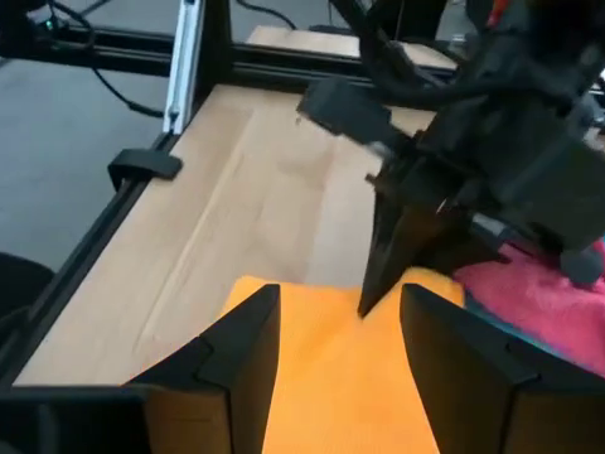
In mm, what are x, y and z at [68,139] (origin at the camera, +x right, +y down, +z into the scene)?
(-1028, -385, 1801)

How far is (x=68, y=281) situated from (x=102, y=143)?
171.4 centimetres

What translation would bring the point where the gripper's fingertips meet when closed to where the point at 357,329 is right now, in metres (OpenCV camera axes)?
(0.019, 0.039, 0.120)

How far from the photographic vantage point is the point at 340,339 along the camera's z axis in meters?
0.225

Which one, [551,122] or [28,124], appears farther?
[28,124]

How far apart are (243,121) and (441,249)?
0.276 metres

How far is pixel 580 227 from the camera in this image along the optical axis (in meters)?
0.159

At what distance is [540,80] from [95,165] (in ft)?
5.876

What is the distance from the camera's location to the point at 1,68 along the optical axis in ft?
7.304

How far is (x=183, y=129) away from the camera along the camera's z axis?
0.414 metres

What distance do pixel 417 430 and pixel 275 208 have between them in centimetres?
20.0

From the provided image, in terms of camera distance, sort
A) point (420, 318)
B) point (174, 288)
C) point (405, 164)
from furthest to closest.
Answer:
point (174, 288), point (405, 164), point (420, 318)

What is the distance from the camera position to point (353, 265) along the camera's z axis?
303 millimetres

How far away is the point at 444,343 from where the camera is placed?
0.080 metres

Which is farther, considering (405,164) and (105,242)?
(105,242)

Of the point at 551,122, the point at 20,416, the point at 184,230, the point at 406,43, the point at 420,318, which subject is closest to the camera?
the point at 20,416

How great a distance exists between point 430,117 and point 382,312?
0.287 metres

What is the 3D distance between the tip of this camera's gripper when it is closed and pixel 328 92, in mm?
103

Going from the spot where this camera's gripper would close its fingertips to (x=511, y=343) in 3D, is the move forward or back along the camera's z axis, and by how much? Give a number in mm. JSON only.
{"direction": "back", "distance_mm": 38}

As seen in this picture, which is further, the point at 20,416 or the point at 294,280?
the point at 294,280

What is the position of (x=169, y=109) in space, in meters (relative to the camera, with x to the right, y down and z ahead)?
(-0.132, -0.117, 0.407)

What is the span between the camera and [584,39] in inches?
6.75

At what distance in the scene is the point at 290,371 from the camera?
0.214 meters

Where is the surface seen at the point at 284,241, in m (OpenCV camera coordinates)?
(-0.014, 0.011, 0.315)

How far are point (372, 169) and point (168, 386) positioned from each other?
1.134 feet

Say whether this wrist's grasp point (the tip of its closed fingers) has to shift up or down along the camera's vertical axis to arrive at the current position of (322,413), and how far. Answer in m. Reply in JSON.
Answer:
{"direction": "down", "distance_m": 0.073}

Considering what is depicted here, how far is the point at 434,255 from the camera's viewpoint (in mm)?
229
